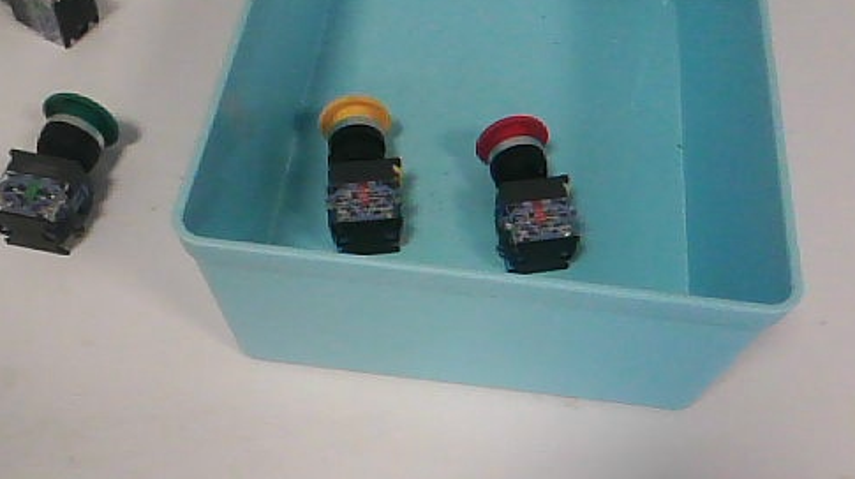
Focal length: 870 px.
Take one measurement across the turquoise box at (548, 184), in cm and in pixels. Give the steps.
Real size ≈ 23.6 cm
Edge pixels: (185, 184), (787, 184)
Apparent size = 787 - 185 = 602 px
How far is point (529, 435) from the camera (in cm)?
39.9
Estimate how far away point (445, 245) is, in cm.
44.8
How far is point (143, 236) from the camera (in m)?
0.440
